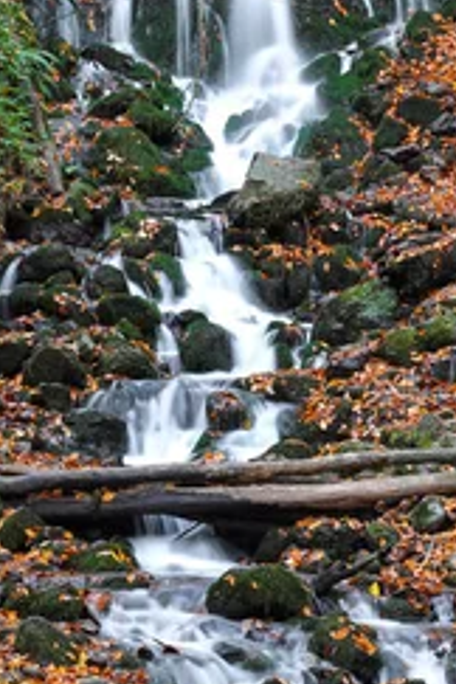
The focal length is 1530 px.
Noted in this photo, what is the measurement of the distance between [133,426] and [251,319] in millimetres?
2776

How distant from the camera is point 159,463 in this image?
45.0 ft

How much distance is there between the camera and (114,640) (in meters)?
11.0

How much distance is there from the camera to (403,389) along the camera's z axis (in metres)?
15.1

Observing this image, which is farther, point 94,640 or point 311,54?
point 311,54

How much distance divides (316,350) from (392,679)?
244 inches

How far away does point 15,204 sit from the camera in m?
18.0

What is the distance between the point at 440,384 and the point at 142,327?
354 centimetres

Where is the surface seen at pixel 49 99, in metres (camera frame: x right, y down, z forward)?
(-2.34, -3.18, 20.34)

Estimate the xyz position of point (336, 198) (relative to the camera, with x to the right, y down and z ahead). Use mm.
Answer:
(1375, -1815, 19348)

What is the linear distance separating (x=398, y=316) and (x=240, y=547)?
4.54m

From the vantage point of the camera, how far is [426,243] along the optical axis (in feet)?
58.4

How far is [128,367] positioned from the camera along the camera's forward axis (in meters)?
16.0

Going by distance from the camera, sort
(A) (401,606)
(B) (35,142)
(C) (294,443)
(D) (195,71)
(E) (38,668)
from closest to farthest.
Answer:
(E) (38,668) < (A) (401,606) < (C) (294,443) < (B) (35,142) < (D) (195,71)

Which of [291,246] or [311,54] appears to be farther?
[311,54]

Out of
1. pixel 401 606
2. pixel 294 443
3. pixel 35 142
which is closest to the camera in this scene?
pixel 401 606

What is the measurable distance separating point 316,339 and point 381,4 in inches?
309

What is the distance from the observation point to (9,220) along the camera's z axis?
17.9m

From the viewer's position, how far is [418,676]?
432 inches

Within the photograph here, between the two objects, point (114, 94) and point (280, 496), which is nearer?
point (280, 496)

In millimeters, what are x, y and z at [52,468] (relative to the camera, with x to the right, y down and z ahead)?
(-1541, 1116, 13521)

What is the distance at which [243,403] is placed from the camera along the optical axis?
15.7 metres

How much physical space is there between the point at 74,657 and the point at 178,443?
518cm
